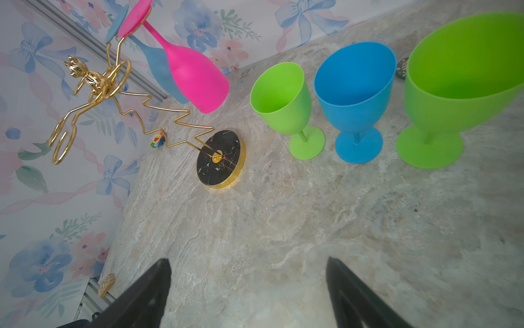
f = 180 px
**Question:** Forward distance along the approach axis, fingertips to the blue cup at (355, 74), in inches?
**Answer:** I'd say 8.1 inches.

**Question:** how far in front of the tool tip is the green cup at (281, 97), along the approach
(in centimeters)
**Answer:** About 26.6 centimeters.

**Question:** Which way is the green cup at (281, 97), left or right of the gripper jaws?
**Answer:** Right, judging by the image.

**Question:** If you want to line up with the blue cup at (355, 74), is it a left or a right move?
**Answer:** Pretty sure it's right.

